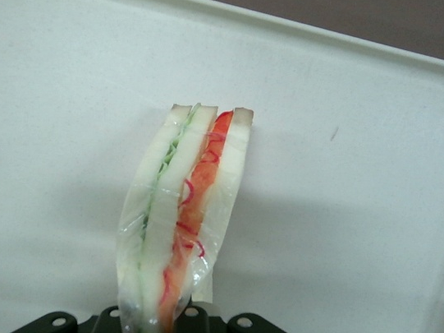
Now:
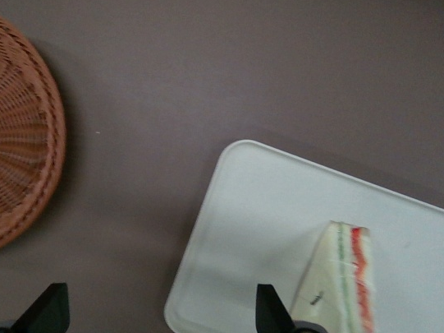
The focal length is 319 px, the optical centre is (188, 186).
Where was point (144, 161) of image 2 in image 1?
out of view
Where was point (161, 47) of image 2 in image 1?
out of view
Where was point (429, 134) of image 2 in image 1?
out of view
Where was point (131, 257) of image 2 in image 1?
out of view
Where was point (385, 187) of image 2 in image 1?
[276, 22]
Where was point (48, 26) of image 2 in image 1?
out of view
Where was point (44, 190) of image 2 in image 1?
out of view
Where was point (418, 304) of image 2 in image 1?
[363, 242]
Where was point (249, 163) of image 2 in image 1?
out of view
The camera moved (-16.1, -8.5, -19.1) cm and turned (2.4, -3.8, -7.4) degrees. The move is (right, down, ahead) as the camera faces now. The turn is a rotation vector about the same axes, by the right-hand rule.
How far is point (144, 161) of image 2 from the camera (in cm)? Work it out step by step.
In image 1: out of view, so can't triangulate
Depth: about 39.9 cm
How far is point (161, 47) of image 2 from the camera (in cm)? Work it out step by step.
In image 1: out of view, so can't triangulate
Depth: about 38.4 cm
